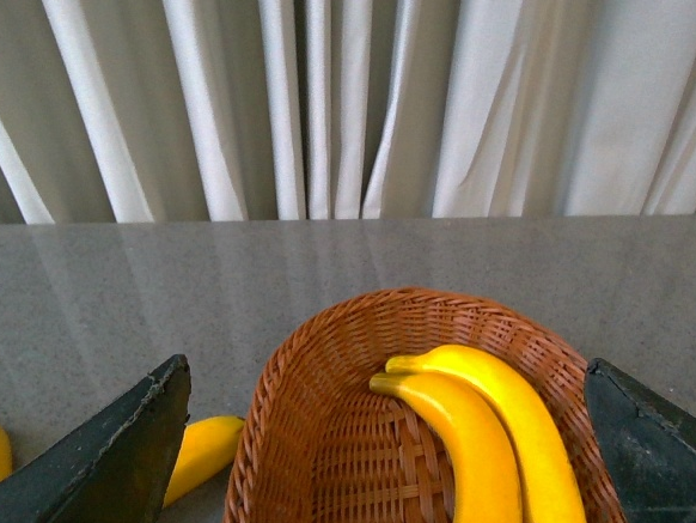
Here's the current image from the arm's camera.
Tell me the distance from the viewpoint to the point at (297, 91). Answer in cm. 59.0
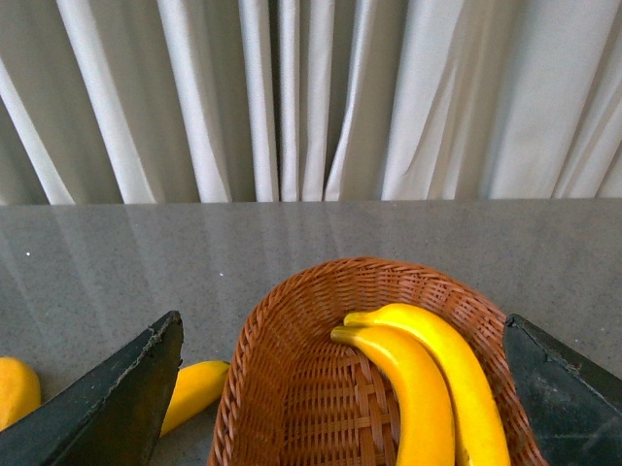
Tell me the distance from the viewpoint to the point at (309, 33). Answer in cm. 52.3
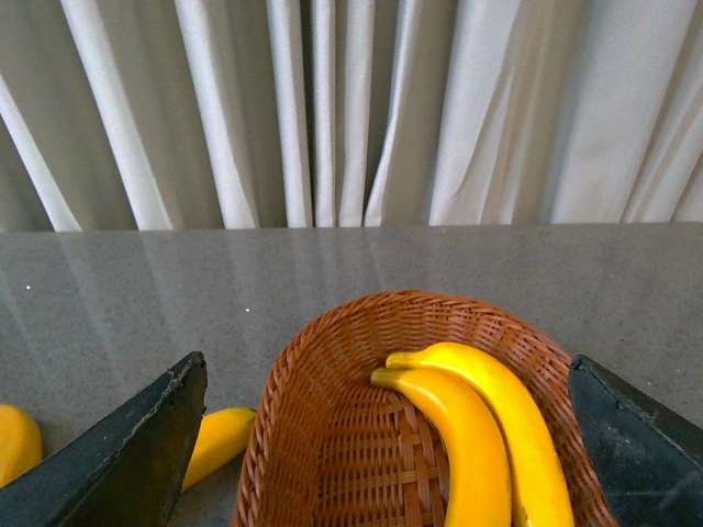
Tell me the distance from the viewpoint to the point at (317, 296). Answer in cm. 53.0
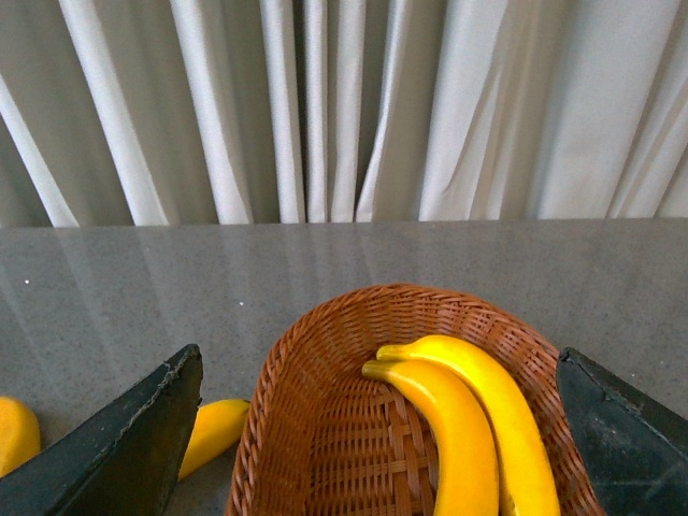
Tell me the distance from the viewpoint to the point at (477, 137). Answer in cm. 58.9
